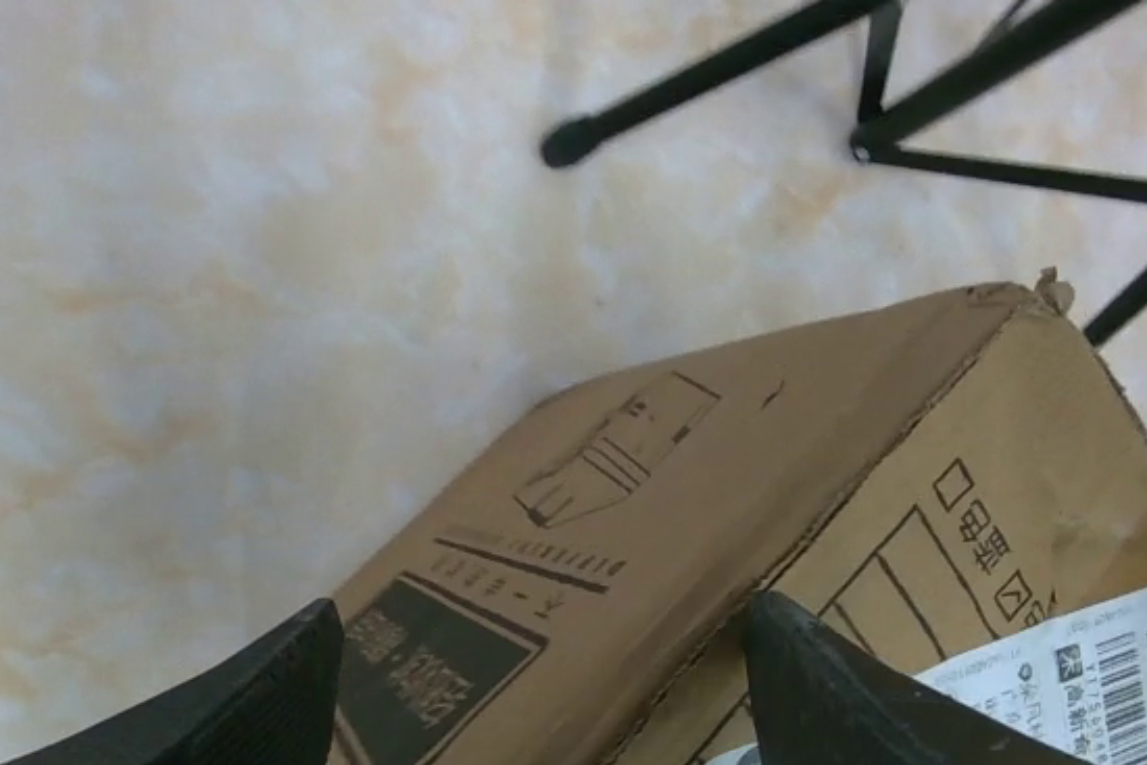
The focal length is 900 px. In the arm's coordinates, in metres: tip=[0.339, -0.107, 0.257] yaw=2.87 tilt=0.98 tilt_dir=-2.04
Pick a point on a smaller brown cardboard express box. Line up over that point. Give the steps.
Smaller brown cardboard express box: at (893, 463)
Going straight down, the gripper lands at: (480, 605)
Offset right in the picture ≈ 0.062 m
Offset up in the picture ≈ 0.028 m
Picture right, in the arm's axes = (cos(yaw), sin(yaw)) = (cos(2.87), sin(2.87)) = (-0.963, 0.268)
Picture up, in the arm's axes = (-sin(yaw), cos(yaw)) = (-0.268, -0.963)
Move = offset right * picture right + offset up * picture up = 0.062 * (-0.963, 0.268) + 0.028 * (-0.268, -0.963) = (-0.067, -0.010) m
Target = tip + move = (0.339, -0.107) + (-0.067, -0.010) = (0.272, -0.117) m
Distance to move = sqrt((-0.067)^2 + (-0.010)^2) = 0.068 m
Lined up to begin with (within 0.02 m)? 0.068 >= 0.02, so no
